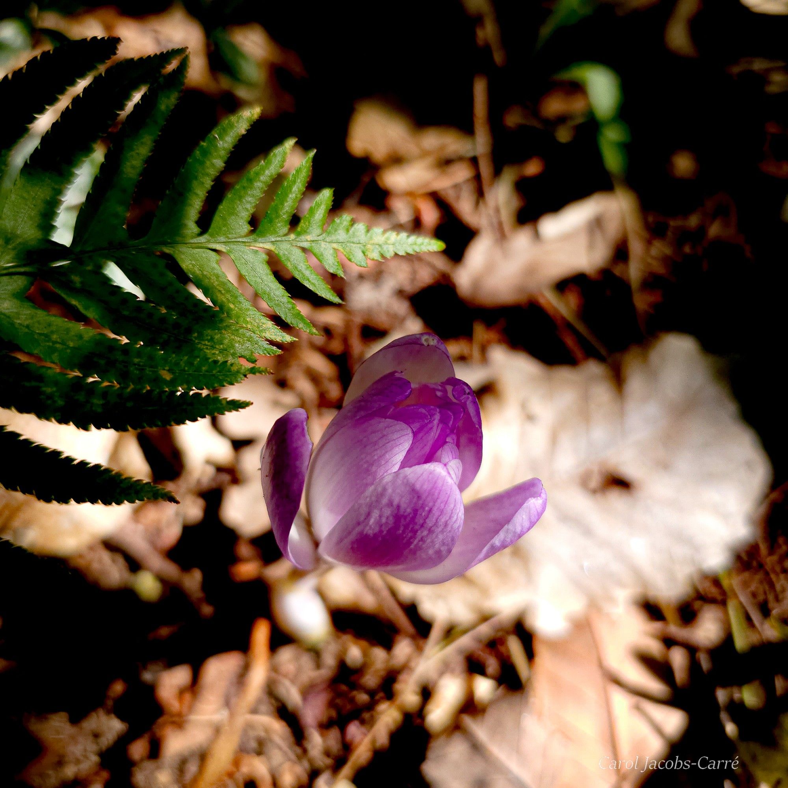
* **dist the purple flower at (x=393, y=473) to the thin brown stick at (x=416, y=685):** 2.9 inches
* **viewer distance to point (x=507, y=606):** 7.8 inches
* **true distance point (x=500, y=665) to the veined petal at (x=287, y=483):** 3.5 inches
